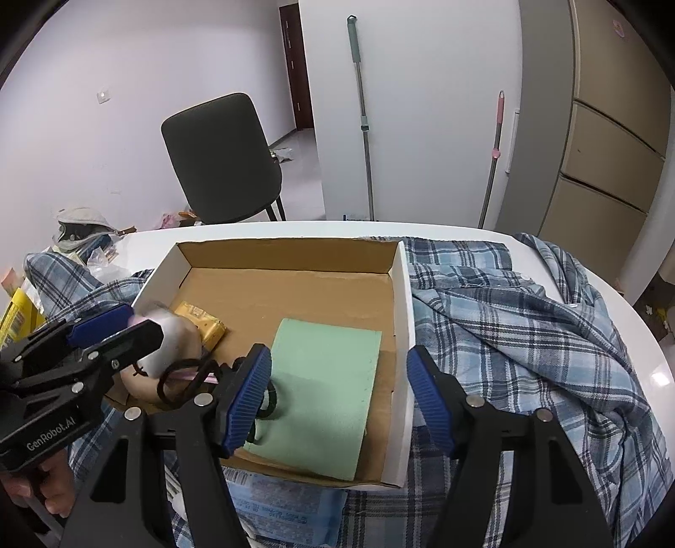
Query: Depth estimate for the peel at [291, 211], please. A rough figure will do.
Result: No peel in view, so I can't say.
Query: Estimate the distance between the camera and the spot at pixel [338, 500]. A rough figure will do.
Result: 4 inches.
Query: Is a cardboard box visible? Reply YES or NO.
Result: YES.
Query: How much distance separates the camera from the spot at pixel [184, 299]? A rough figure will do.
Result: 10 inches.
